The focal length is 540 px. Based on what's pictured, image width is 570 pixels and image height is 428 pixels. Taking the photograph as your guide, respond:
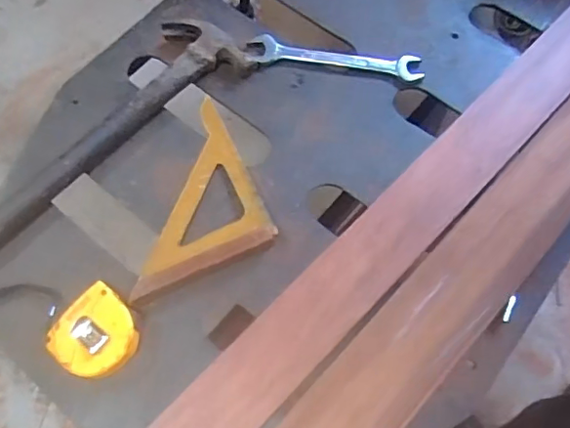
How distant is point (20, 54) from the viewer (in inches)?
62.15

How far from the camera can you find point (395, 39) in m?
0.60

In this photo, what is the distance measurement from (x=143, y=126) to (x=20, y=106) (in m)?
1.24

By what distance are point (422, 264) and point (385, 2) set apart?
12.84 inches

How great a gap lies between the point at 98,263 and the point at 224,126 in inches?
7.20

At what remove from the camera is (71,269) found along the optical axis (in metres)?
0.50

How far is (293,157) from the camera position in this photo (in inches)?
21.32

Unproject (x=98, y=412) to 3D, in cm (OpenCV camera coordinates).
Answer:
(-15.7, 16.7, 45.7)

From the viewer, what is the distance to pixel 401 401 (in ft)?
1.34

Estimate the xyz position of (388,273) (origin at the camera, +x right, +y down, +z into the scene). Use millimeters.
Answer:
(88, 50, 461)

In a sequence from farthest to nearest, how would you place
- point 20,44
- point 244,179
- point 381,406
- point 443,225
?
point 20,44 → point 244,179 → point 443,225 → point 381,406

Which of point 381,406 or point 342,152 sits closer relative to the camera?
point 381,406

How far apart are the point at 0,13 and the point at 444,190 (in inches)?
60.82

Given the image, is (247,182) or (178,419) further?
(247,182)

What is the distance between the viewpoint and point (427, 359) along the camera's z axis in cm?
41.4

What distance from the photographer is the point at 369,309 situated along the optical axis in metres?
0.45

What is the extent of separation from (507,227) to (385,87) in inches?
7.89

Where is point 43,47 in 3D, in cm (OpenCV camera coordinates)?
(-71.8, -49.5, 159.4)

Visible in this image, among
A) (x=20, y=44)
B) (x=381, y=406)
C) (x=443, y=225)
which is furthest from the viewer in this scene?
(x=20, y=44)

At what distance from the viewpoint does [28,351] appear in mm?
471

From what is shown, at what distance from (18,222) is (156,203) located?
0.413 ft

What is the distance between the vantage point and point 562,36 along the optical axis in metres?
0.55

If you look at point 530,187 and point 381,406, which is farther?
point 530,187
